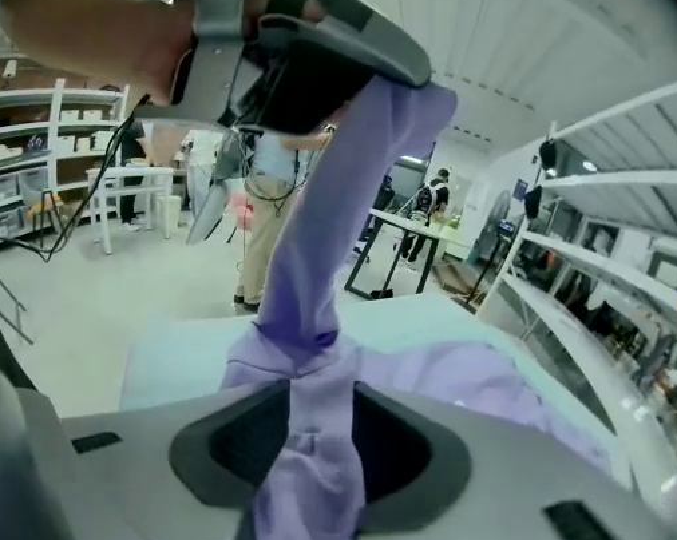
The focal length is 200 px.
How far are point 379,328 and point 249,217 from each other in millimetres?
2021

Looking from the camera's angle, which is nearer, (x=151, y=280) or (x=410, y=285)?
(x=151, y=280)

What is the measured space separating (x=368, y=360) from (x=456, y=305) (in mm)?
364

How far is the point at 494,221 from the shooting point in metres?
1.946

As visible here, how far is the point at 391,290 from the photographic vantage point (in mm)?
1832

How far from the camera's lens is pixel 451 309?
45.0 cm

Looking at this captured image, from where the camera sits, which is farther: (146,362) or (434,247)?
(434,247)

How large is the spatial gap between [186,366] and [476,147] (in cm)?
529.1

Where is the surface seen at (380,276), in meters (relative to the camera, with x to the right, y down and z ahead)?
(0.519, 0.071, 2.475)

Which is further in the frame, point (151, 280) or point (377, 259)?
point (377, 259)

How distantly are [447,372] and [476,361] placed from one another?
84 millimetres

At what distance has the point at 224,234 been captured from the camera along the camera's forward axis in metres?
2.337

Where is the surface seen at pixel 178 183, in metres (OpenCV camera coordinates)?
(-2.953, -1.692, 3.018)

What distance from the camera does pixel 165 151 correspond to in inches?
109.08

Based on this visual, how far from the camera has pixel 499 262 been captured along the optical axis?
397.2 cm

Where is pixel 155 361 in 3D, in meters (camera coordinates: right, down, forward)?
(-0.176, 0.087, 0.140)

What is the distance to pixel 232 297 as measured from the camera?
133.2 cm

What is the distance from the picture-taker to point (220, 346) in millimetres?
187

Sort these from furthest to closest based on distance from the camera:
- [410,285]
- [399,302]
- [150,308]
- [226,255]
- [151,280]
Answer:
[410,285], [226,255], [151,280], [150,308], [399,302]

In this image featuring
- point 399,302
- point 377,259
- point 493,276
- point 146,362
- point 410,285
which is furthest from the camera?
point 493,276

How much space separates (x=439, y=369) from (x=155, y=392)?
332 millimetres

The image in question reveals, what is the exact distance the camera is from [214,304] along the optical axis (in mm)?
1214

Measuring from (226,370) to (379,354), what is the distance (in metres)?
0.184
